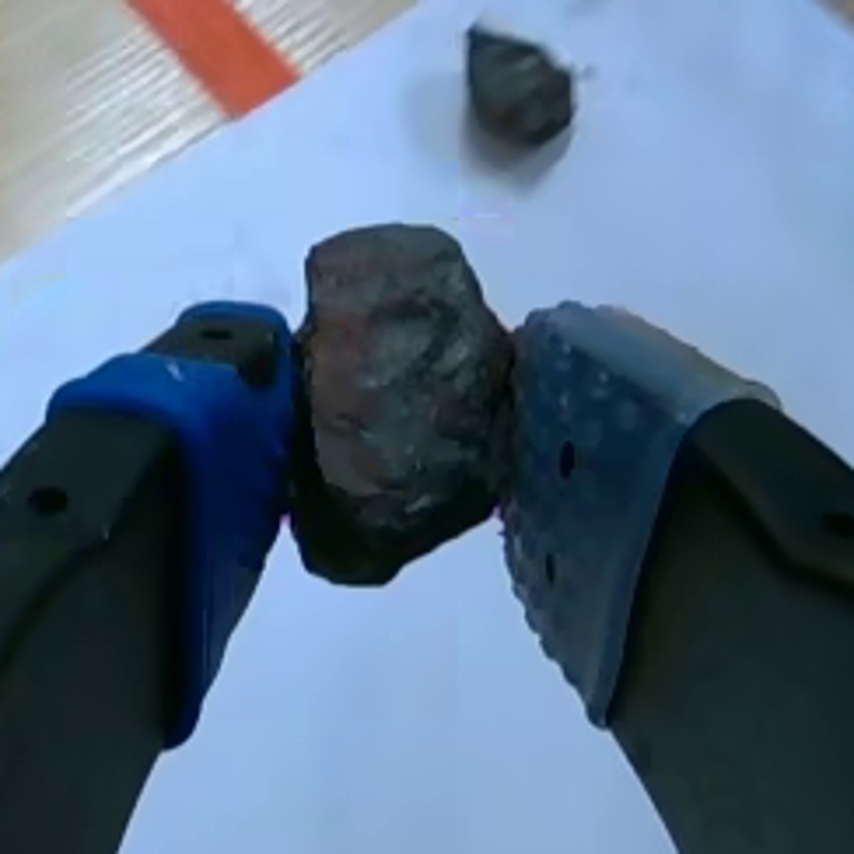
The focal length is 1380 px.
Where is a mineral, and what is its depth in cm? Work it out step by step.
Position in the image: (397, 365)
Edge pixels: (396, 571), (411, 225)
Span in the image = sqrt((411 - 396)**2 + (571 - 225)**2) = 346 px
Actual span ~ 3.8 cm
Depth = focal length * actual span / span in the image = 1380 * 3.8 / 346 = 15.2 cm
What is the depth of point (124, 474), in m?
0.109
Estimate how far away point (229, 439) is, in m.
0.127
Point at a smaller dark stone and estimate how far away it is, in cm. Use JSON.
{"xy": [523, 82], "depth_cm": 29.3}
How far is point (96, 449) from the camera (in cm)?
11.3
